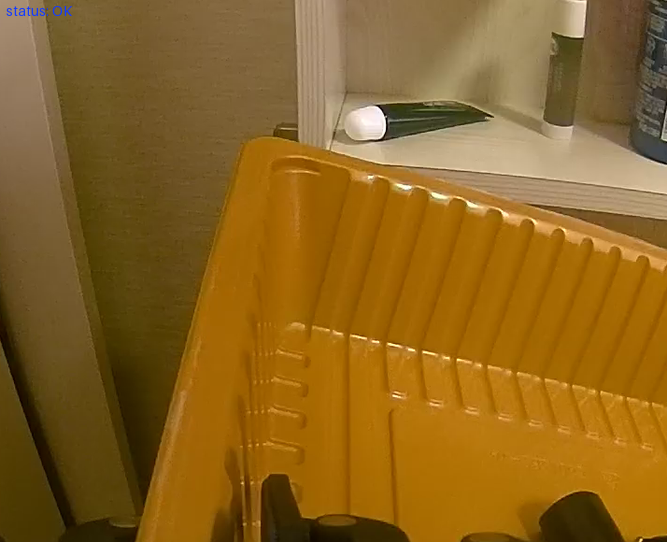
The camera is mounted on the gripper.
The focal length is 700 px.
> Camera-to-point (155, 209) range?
0.417 m
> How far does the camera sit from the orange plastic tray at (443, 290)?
0.276 m
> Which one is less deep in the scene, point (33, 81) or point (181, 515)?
Point (181, 515)
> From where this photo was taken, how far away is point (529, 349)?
0.287 m
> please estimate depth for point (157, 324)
0.464 m
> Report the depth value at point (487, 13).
0.340 m
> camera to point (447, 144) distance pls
0.313 m
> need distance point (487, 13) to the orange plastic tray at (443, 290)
0.159 m
